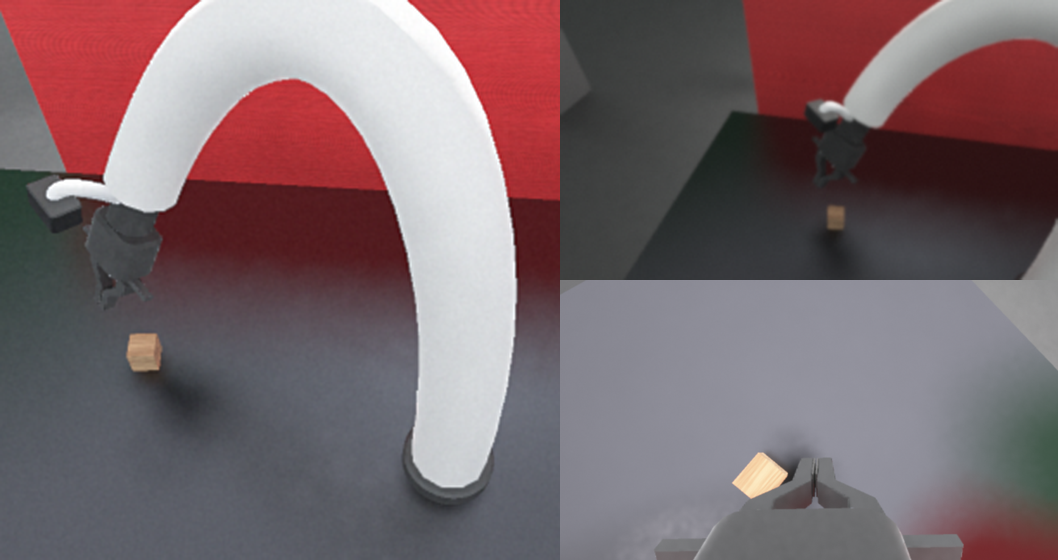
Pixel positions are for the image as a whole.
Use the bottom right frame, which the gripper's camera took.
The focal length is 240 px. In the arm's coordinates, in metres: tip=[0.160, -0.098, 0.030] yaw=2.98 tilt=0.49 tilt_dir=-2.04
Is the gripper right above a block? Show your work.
Block: at (760, 476)
Spot straight below the gripper: (808, 463)
Offset right in the image ≈ -0.041 m
Offset up in the image ≈ -0.009 m
Image right, in the arm's axes = (cos(yaw), sin(yaw)) = (cos(2.98), sin(2.98)) = (-0.987, 0.161)
Image up, in the arm's axes = (-sin(yaw), cos(yaw)) = (-0.161, -0.987)
Move = offset right · image right + offset up · image up = -0.041 · (-0.987, 0.161) + (-0.009) · (-0.161, -0.987) = (0.042, 0.002) m
Target = tip + move = (0.160, -0.098) + (0.042, 0.002) = (0.202, -0.096) m
Distance to move = √(0.042² + 0.002²) = 0.042 m
Lined up (within 0.02 m)? 0.042 ≥ 0.02, so no
